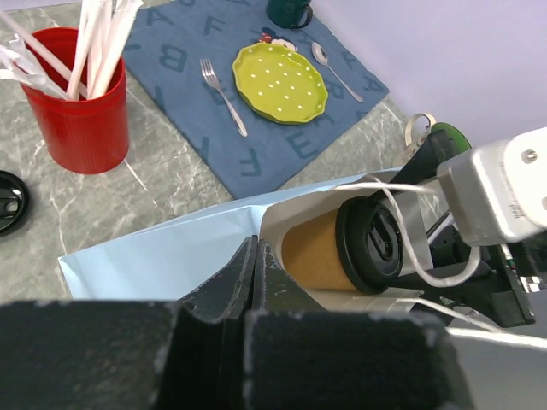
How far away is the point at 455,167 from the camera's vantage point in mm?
143

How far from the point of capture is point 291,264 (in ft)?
1.02

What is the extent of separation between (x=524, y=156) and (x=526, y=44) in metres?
0.64

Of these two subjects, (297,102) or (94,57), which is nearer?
(94,57)

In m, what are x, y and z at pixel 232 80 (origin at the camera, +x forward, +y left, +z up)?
(0.623, 0.074, 0.236)

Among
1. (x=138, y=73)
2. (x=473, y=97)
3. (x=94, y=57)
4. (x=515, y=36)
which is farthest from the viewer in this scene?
(x=473, y=97)

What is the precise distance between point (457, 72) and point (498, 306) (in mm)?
672

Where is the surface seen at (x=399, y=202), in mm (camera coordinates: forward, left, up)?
(313, -119, 4)

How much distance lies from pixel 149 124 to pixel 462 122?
2.157 ft

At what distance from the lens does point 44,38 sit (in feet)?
1.20

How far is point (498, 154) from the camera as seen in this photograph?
0.439 feet

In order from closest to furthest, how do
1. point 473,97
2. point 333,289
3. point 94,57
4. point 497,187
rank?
point 497,187 → point 333,289 → point 94,57 → point 473,97

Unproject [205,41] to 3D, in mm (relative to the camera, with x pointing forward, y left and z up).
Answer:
(640, 129, 319)

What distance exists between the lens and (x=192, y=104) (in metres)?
0.57

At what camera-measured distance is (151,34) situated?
0.60m

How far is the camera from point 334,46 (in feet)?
2.58

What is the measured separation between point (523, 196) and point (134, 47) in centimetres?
61.9

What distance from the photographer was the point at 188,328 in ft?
0.13

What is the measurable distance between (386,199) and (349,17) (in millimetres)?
691

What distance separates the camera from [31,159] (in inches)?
17.61

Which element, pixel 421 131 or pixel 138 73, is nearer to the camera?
pixel 138 73

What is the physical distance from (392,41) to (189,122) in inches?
20.72

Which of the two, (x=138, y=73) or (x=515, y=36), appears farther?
(x=515, y=36)
